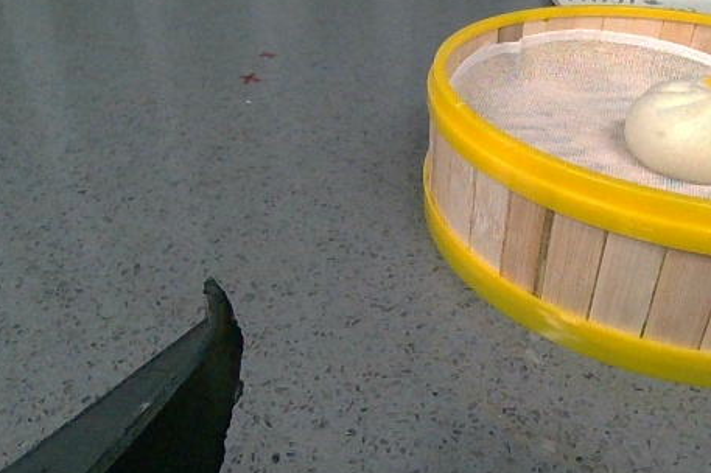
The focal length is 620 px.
Query: Find the distance between the steamer basket near (651, 280) and the camera. In millimeters, please. No need to be exact.
Result: 189 millimetres or so.
Query: What is the lateral distance, with direction, from the gripper tips to the steamer basket near (651, 280) (millimeters)? No need to be exact.
Result: Estimate: 56 millimetres to the right.
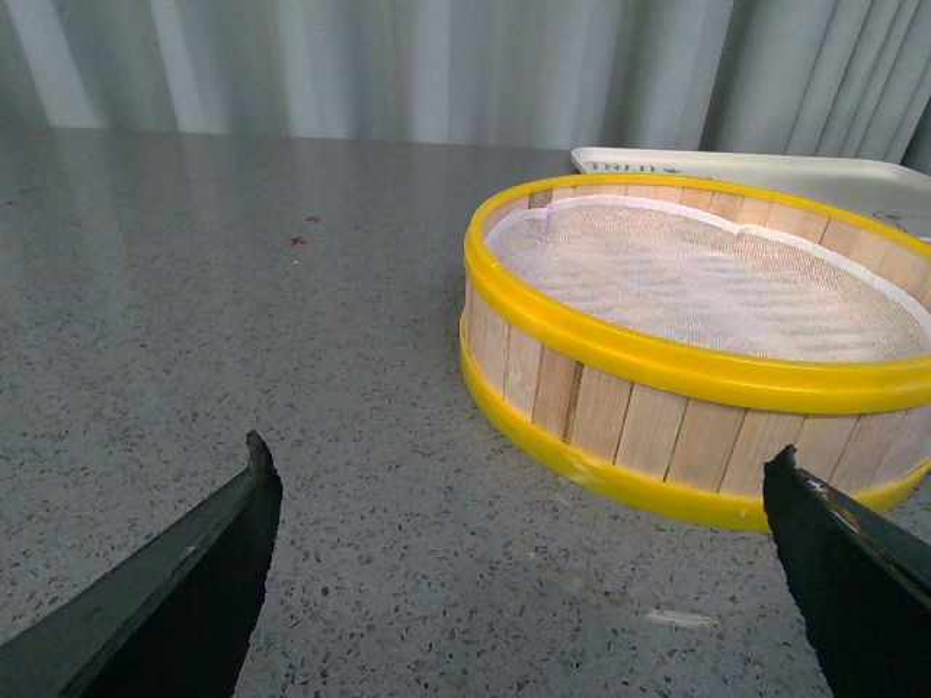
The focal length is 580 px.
Query: Find the distance between the steamer basket near (666, 425) and the camera. In millimeters, please. No need to be exact.
Result: 191 millimetres or so.
Query: What is the lateral distance, with direction, from the gripper tips to the steamer basket near (666, 425) (millimeters)? No need to be exact.
Result: Estimate: 58 millimetres to the right.
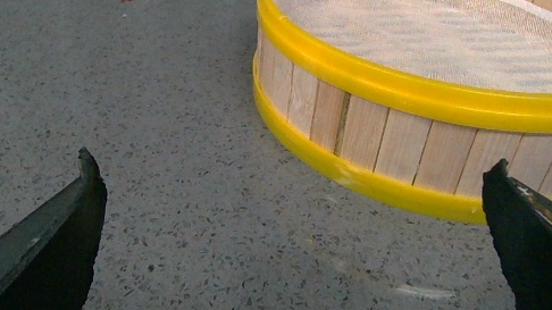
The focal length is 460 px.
Query: Find the distance between the steamer basket near (402, 137) and the camera. In millimeters, please. No need to be exact.
Result: 194 millimetres or so.
Query: What is the lateral distance, with direction, from the gripper tips to the steamer basket near (402, 137) (millimeters)? No need to be exact.
Result: Estimate: 57 millimetres to the right.
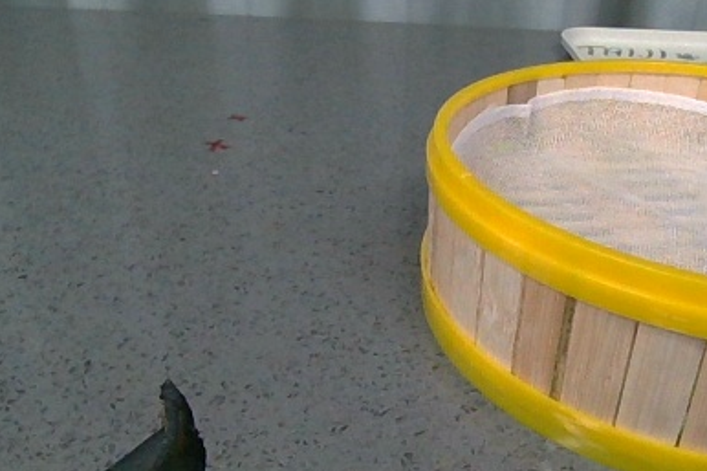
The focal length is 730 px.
Query: Find the distance between the steamer basket near (682, 378) and the camera. In millimeters, please. No need to be exact.
Result: 192 millimetres or so.
Query: What is the lateral distance, with direction, from the gripper tips to the steamer basket near (682, 378) (millimeters)? No need to be exact.
Result: Estimate: 57 millimetres to the right.
